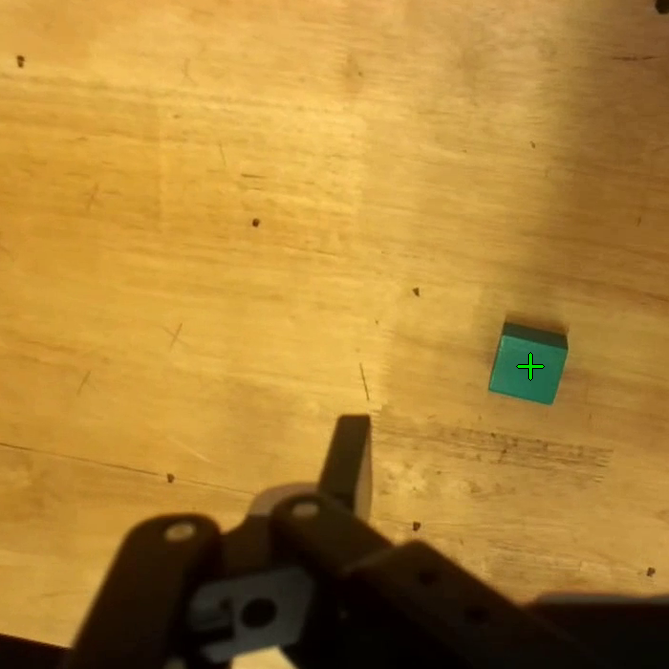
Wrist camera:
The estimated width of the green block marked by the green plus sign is 3 cm.
